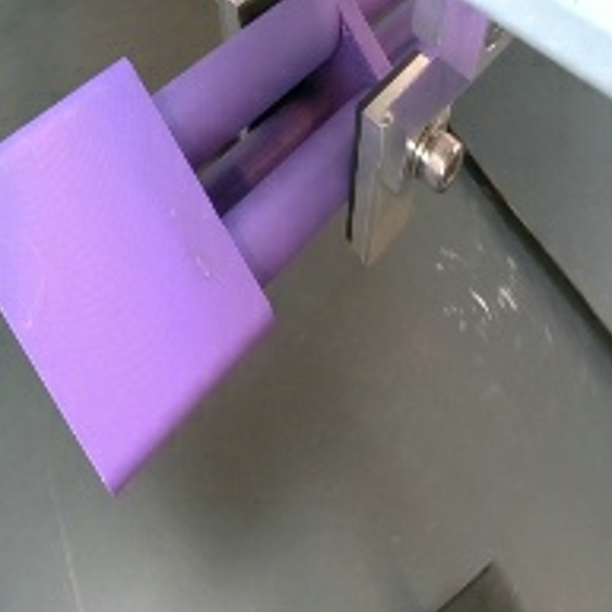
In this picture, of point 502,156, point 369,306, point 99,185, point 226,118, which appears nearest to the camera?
point 99,185

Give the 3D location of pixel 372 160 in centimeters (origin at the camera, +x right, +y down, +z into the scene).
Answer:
(1.5, -2.5, 11.0)

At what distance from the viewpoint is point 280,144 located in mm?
131

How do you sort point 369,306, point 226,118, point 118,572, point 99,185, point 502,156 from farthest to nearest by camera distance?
1. point 502,156
2. point 369,306
3. point 118,572
4. point 226,118
5. point 99,185

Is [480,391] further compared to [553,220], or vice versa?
[553,220]

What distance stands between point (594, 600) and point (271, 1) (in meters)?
0.21

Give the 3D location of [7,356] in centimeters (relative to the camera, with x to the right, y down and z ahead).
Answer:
(-13.7, 1.8, 22.5)

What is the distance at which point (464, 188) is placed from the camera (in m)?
0.29

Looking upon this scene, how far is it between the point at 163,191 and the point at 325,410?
5.76 inches

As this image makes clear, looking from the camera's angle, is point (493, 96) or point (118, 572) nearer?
point (118, 572)

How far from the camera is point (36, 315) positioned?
0.09 meters

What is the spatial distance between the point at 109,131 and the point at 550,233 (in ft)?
0.77

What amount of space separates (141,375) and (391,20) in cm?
10.5

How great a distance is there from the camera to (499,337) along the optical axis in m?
0.25

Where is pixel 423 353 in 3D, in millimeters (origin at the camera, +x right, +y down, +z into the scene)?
(57, 17, 243)

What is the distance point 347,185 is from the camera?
121 mm

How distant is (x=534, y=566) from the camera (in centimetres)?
20.8

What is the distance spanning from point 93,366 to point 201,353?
0.77 inches

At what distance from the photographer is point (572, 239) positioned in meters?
0.26

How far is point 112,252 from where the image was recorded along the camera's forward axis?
9.1cm

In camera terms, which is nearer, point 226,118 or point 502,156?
point 226,118

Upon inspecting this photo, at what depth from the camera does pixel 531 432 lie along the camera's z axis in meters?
0.23

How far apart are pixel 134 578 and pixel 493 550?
0.14 meters
